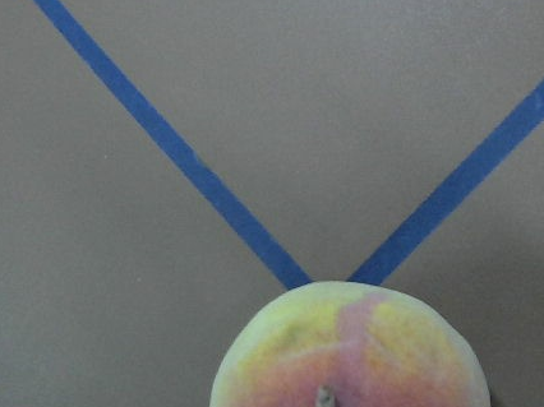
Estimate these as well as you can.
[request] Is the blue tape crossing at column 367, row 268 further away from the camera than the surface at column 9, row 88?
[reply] No.
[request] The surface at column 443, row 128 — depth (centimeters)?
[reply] Roughly 21.2 centimeters from the viewpoint.
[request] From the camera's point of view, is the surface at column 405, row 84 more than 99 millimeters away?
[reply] Yes.
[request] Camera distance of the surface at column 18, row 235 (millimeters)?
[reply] It's roughly 286 millimeters from the lens.
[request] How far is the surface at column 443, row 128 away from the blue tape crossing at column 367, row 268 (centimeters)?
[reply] Approximately 5.9 centimeters.
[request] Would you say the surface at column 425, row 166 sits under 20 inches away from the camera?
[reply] Yes.
